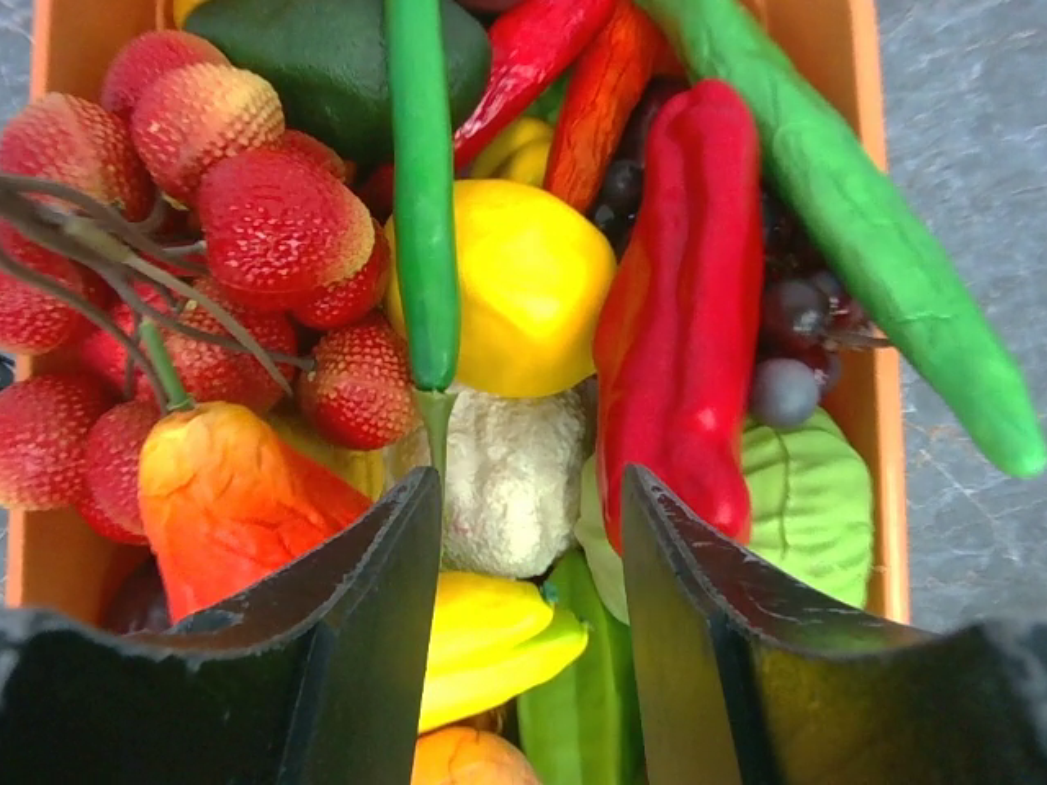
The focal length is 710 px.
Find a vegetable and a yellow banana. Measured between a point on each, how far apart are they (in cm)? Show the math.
Vegetable: at (885, 254), depth ~ 18.9 cm
Yellow banana: at (471, 686), depth ~ 21.3 cm
Gap across the image ~ 16.9 cm
Depth gap = 21.3 - 18.9 = 2.4 cm
Distance = sqrt(gap across the image**2 + depth gap**2) = sqrt(16.9**2 + 2.4**2) = 17.1 cm
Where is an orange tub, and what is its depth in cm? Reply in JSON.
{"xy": [66, 568], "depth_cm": 22.6}
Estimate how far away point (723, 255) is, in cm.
18.6
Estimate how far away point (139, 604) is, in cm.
23.4
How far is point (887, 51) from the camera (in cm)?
41.7
